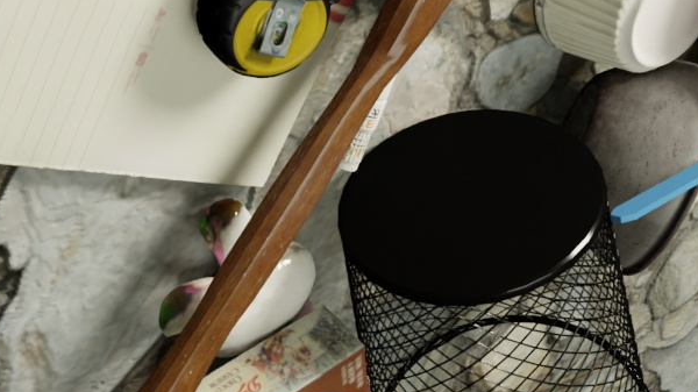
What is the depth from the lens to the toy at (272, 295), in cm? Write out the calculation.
Edge pixels: (233, 198), (167, 336)
Real size parallel to the image plane: about 8.4 cm
Size in the image = sqrt((233 - 167)^2 + (336 - 198)^2) = 153 px
Focal length: about 1070 px
Distance = focal length * real size / size in the image = 1070 * 8.4 / 153 = 58.7 cm
